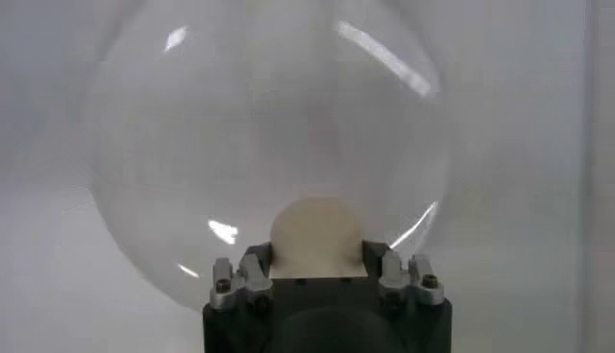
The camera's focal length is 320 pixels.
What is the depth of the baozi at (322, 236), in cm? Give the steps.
Physical span ≈ 6.4 cm
Edge pixels: (270, 238), (362, 236)
Apparent span = √((362 - 270)² + (238 - 236)²) = 92 px
Distance from the camera = focal length · physical span / apparent span = 320 · 6.4 / 92 = 22.3 cm
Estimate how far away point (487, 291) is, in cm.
32.0
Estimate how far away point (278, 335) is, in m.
0.123
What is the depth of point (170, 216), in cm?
28.7
